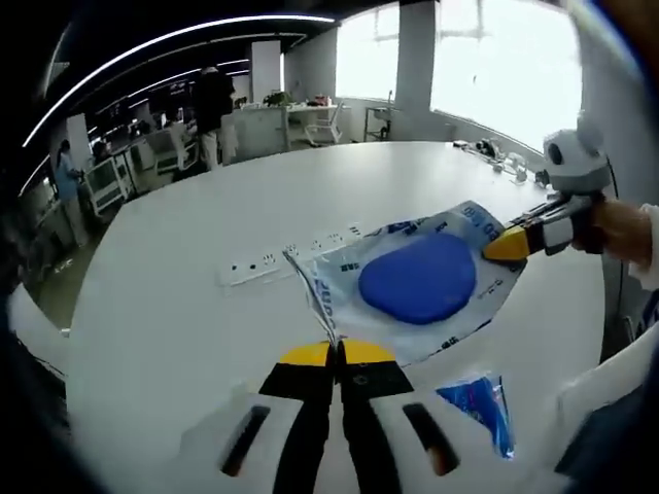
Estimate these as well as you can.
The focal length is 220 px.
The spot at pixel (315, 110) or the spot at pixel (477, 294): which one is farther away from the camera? The spot at pixel (315, 110)
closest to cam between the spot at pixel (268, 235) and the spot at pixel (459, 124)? The spot at pixel (268, 235)
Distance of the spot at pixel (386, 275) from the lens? 171 mm
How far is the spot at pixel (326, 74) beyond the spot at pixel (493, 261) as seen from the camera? 3340 mm
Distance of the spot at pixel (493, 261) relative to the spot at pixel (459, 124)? 2456 mm
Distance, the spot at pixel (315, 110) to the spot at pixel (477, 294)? 3376 mm
